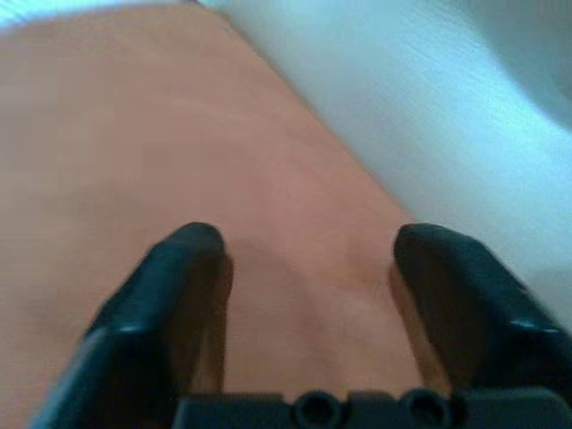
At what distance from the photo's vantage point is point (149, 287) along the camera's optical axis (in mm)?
64

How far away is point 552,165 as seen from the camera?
12.6 cm

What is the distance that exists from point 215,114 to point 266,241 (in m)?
0.069

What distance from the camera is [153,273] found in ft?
0.221

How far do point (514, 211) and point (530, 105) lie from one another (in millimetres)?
39

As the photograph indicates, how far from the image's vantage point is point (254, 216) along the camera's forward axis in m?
0.121

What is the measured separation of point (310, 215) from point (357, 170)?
4.0cm

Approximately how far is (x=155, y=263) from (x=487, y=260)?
6.6 cm

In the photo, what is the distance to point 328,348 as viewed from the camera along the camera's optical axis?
9.6 centimetres

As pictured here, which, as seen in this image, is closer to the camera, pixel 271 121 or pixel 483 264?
pixel 483 264

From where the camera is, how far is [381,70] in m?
0.170

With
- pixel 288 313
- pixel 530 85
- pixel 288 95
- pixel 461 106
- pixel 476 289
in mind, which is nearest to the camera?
pixel 476 289

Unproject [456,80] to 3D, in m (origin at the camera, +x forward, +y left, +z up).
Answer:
(0.148, -0.070, 0.054)

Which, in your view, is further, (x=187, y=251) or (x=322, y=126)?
(x=322, y=126)

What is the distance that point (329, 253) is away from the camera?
0.114 metres

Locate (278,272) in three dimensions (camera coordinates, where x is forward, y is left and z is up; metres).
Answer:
(0.107, 0.002, -0.018)

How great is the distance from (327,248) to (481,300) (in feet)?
0.181

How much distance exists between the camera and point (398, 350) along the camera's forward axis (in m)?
0.097

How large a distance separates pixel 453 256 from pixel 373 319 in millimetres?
35

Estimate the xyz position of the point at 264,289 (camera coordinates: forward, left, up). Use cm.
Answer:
(10.3, 0.6, -2.2)

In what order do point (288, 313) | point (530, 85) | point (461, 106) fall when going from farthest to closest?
point (461, 106) > point (530, 85) > point (288, 313)

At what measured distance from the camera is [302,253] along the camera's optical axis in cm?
11.2

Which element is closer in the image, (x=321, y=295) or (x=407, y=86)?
(x=321, y=295)
